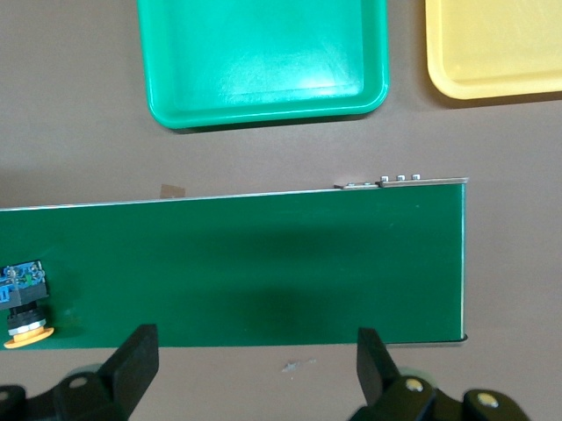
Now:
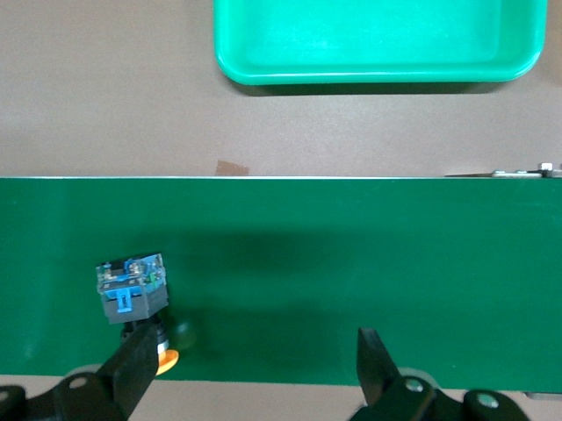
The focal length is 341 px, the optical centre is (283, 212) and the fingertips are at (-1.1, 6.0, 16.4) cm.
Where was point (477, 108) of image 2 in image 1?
[352, 131]
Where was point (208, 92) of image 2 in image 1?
[150, 133]
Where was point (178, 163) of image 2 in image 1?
[132, 188]
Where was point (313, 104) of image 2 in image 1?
[229, 137]
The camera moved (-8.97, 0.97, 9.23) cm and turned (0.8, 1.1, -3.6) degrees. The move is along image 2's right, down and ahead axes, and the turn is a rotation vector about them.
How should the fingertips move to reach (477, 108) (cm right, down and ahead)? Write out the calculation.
Same point in image 1: (352, 131)
Lens distortion: small
Without the rotation = (352, 131) rotated by (-0.8, -1.1, 3.6) degrees = (350, 141)
Parallax in x = 350 - 477 = -127 px
Pixels from centre = 350 - 283 = 67 px
Depth = (focal length * move right - pixels from centre * move ahead) / parallax = (341 * (-8.97) - 67 * 9.23) / (-127) = (-3058.77 - 618.41) / (-127) = -3677.18 / (-127) = 29.0 cm
Right of the camera: about 16.7 cm
Down from the camera: about -9.0 cm
From the fingertips = (right, down, depth) - fingertips = (16.7, -9.0, 29.0) - (-1.1, 6.0, 16.4) = (17.8, -15.0, 12.6) cm
Would closing now pinch that exact spot? no
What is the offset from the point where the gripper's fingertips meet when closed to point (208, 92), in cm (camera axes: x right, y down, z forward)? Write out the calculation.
Same point in image 1: (150, 133)
Lens distortion: small
Without the rotation = (150, 133) rotated by (-0.8, -1.1, 3.6) degrees = (148, 129)
Parallax in x = 148 - 208 = -60 px
Pixels from centre = 148 - 283 = -135 px
Depth = (focal length * move right - pixels from centre * move ahead) / parallax = (341 * (-8.97) - (-135) * 9.23) / (-60) = (-3058.77 - (-1246.05)) / (-60) = -1812.72 / (-60) = 30.2 cm
Right of the camera = (x - centre x) * depth / focal length = (208 - 283) * 30.2 / 341 = -6.6 cm
Down from the camera = (y - centre y) * depth / focal length = (92 - 212) * 30.2 / 341 = -10.6 cm
From the fingertips = (right, down, depth) - fingertips = (-6.6, -10.6, 30.2) - (-1.1, 6.0, 16.4) = (-5.5, -16.6, 13.8) cm
Would closing now pinch that exact spot? no
